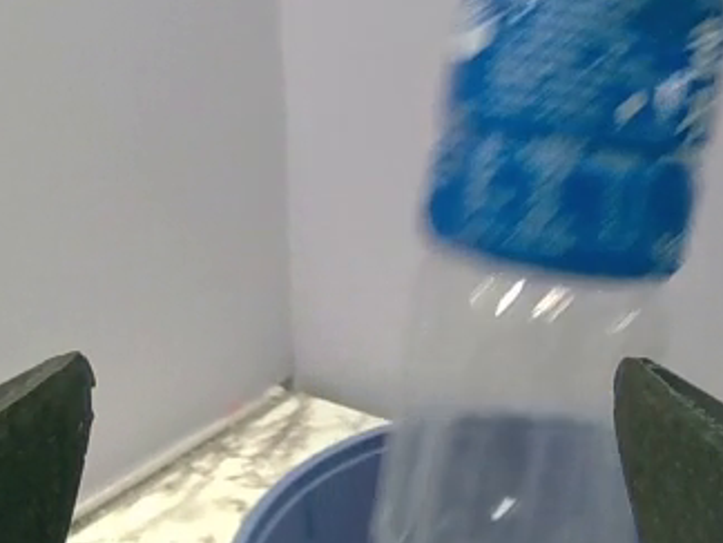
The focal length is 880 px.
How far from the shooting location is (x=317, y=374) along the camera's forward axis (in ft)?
3.61

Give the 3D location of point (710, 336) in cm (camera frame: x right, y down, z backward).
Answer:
(32.3, 6.0, -79.8)

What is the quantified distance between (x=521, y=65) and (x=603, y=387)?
7.4 centimetres

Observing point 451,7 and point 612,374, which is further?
point 451,7

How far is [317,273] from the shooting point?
1051 mm

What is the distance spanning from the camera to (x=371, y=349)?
3.405ft

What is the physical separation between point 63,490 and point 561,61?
12.0 cm

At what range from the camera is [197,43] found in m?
0.88

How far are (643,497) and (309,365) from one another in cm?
98.3

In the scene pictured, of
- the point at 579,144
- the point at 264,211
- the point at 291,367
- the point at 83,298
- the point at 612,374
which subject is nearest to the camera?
the point at 579,144

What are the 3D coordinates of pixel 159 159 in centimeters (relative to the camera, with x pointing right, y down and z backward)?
(-19.8, -11.0, -86.7)

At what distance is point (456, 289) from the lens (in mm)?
192

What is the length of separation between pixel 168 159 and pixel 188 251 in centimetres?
10.2

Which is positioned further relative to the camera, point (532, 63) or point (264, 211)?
point (264, 211)

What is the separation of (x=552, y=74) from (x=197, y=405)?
856 mm

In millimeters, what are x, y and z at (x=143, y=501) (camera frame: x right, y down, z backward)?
(-211, 223, -855)

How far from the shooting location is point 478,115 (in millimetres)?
182

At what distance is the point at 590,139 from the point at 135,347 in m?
0.77

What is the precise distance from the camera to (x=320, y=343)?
1082 millimetres

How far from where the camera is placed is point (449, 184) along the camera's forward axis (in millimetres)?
189

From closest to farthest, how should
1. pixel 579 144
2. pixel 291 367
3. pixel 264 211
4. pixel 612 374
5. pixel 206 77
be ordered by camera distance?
pixel 579 144
pixel 612 374
pixel 206 77
pixel 264 211
pixel 291 367

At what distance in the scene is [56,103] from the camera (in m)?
0.76
